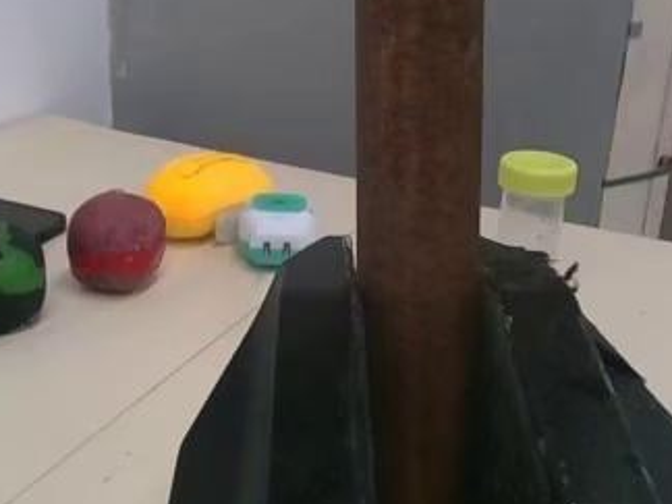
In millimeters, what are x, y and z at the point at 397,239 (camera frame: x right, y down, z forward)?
(6, -1, 76)

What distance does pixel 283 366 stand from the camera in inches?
2.67

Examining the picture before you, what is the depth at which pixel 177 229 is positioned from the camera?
534 millimetres

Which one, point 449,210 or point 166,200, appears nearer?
point 449,210

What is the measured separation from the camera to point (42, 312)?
1.457 ft

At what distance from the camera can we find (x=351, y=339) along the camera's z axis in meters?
0.071

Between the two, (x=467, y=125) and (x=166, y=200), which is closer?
(x=467, y=125)

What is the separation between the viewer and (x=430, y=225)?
75 millimetres

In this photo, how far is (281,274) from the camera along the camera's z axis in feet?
0.278

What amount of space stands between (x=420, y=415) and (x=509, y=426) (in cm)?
1.2

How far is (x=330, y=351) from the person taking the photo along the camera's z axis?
6.9 cm

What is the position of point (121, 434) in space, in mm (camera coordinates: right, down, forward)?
(-91, 77, 353)

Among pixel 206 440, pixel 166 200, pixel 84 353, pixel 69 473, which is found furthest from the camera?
pixel 166 200

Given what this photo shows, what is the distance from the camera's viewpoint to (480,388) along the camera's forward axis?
0.079 m

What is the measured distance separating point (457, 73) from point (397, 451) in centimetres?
3.6

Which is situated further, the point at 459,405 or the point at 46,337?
the point at 46,337

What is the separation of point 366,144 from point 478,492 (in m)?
0.034

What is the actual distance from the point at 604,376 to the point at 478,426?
15 millimetres

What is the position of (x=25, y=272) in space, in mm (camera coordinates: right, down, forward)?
(-155, 10, 411)

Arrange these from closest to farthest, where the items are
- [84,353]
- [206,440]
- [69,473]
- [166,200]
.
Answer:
[206,440]
[69,473]
[84,353]
[166,200]

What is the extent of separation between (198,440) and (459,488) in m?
0.029

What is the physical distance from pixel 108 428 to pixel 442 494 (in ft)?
0.981

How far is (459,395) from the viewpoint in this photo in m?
0.080
